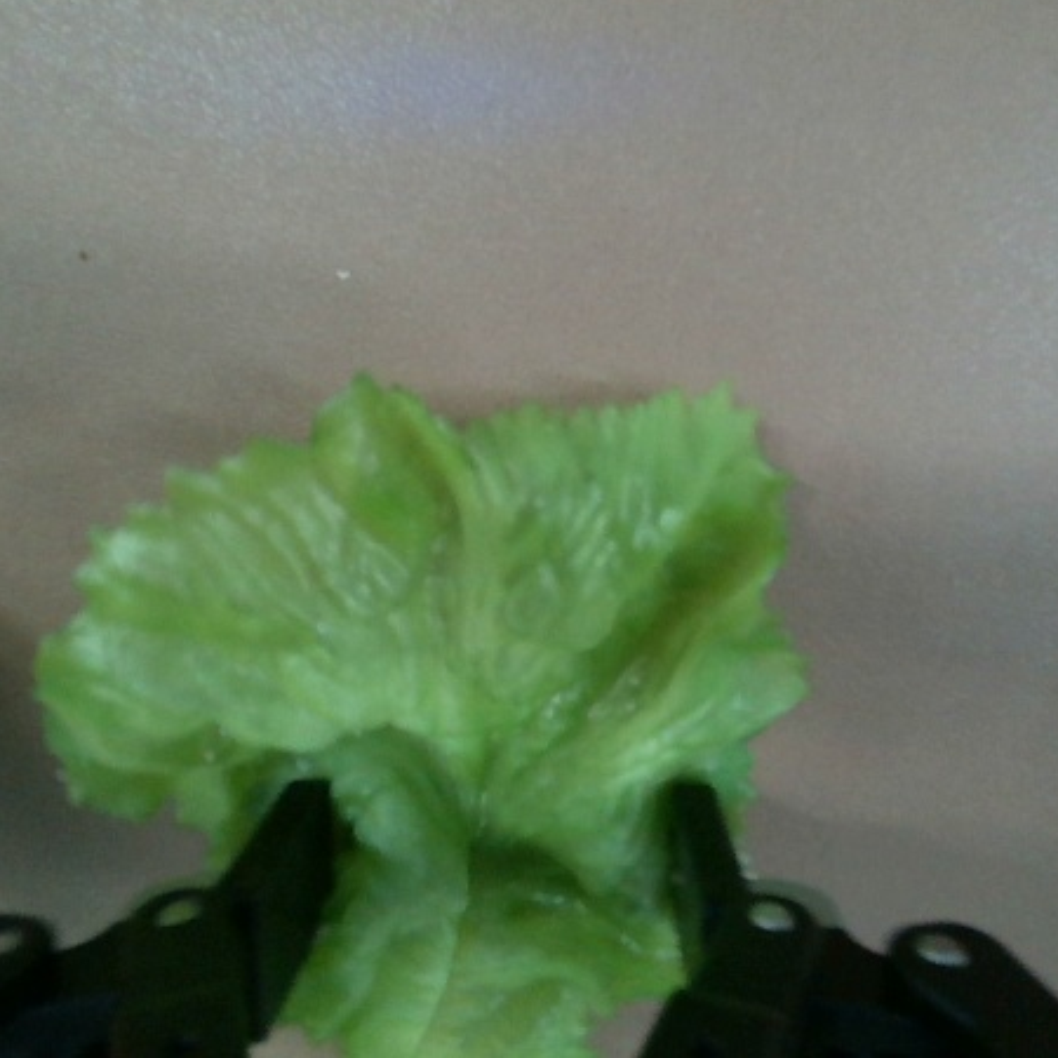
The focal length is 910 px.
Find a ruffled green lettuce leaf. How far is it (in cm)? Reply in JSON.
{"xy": [445, 638], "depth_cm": 12.5}
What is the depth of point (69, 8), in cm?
12.9
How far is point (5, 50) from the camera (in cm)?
13.0
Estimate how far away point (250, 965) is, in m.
0.12
